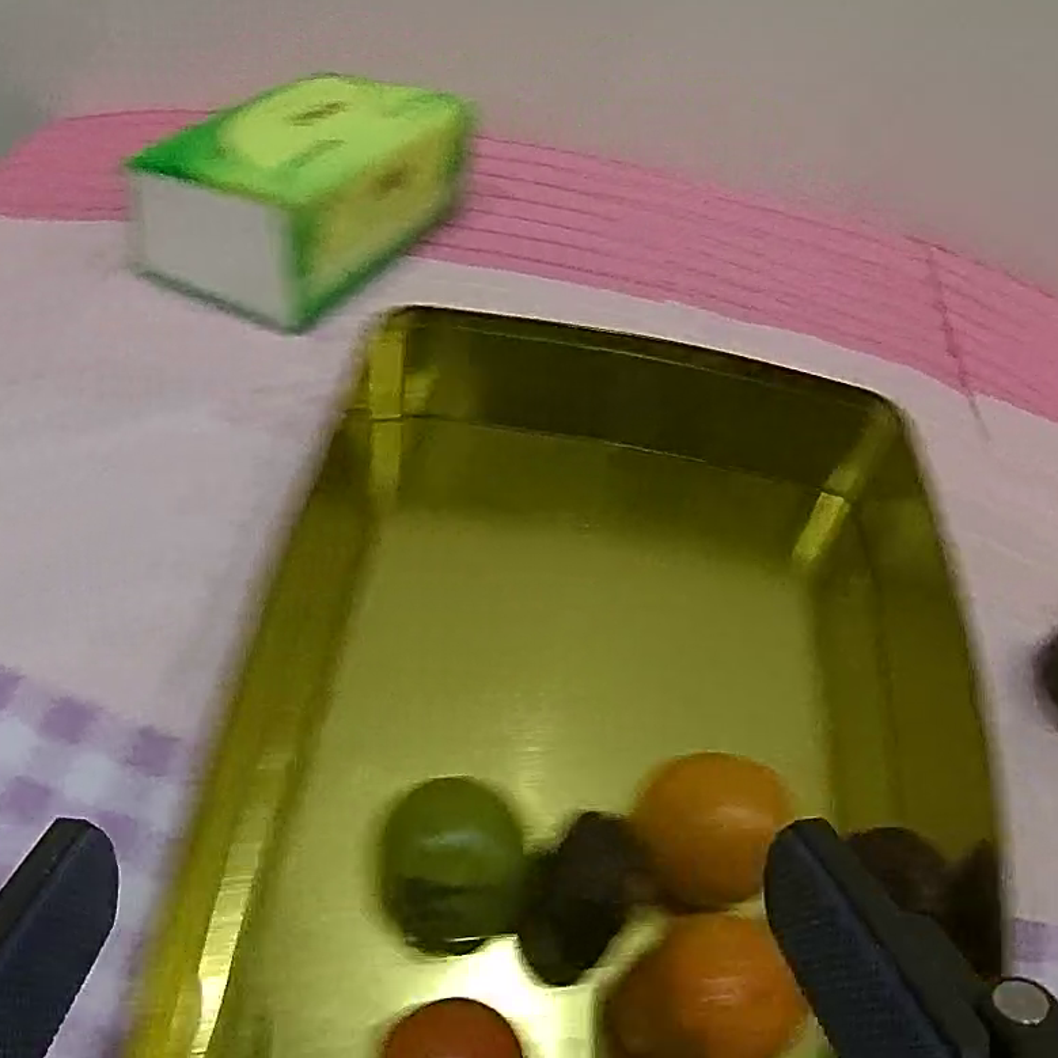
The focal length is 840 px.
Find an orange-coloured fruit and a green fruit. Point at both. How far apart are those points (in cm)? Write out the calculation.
Orange-coloured fruit: at (706, 819), depth: about 17.8 cm
Green fruit: at (450, 844), depth: about 17.1 cm
Gap across the image: about 5.8 cm
Depth gap = 17.8 - 17.1 = 0.7 cm
Straight-line distance = sqrt(gap across the image^2 + depth gap^2) = sqrt(5.8^2 + 0.7^2) = 5.8 cm
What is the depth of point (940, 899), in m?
0.163
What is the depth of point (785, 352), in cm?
33.3
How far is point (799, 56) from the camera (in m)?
0.356
